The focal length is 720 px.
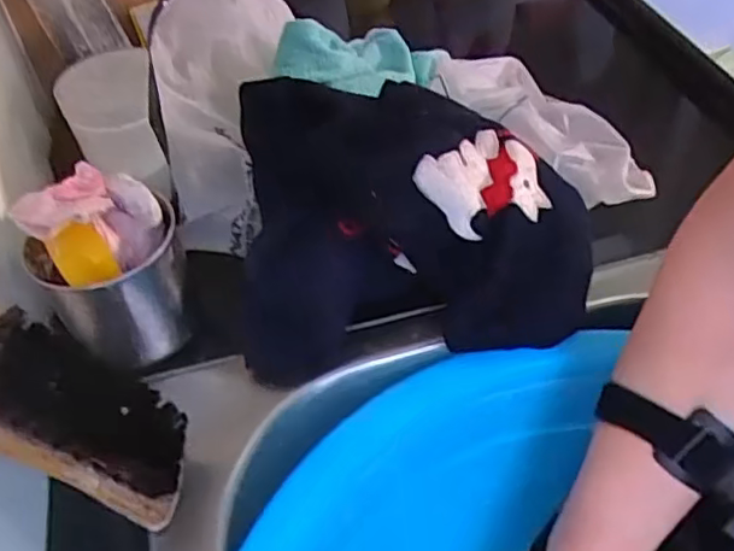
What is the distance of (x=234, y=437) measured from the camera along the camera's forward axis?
57.8 centimetres

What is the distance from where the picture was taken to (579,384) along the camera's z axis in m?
0.468

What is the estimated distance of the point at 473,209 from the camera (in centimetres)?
45.5

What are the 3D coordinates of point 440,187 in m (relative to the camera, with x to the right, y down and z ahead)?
(0.046, -0.055, 0.455)

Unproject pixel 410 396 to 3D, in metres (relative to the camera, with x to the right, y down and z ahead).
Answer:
(0.027, 0.076, 0.455)

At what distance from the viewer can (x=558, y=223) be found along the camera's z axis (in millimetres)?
482

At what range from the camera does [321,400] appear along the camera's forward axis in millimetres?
461

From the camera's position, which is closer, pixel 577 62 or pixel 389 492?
pixel 389 492

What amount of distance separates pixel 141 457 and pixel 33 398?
0.231ft

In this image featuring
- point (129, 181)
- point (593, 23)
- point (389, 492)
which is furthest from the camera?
point (593, 23)

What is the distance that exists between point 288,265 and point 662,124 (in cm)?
97.1

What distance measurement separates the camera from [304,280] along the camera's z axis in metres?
0.486

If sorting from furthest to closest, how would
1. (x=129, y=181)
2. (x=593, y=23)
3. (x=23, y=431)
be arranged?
(x=593, y=23) > (x=129, y=181) > (x=23, y=431)

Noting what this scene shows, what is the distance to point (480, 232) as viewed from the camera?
1.502ft

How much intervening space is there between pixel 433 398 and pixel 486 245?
103 millimetres

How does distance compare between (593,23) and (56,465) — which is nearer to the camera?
(56,465)

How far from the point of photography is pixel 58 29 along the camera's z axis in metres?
0.559

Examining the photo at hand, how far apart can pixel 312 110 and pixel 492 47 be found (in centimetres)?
63.4

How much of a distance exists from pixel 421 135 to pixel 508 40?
0.654 metres

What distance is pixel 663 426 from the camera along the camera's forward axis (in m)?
0.354

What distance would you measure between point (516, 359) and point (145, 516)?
0.239m

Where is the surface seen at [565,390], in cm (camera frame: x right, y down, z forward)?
(13.0, 7.5, 47.1)

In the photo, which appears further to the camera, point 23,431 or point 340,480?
point 340,480
